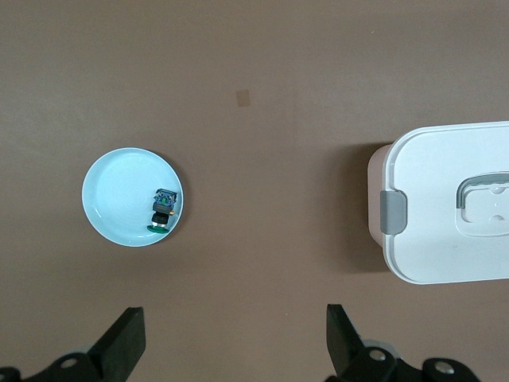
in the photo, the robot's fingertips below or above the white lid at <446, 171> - below
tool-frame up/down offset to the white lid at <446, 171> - up 71 mm
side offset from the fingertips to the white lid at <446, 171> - right 285 mm
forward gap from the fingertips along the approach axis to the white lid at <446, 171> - 288 mm
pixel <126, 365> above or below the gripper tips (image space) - below
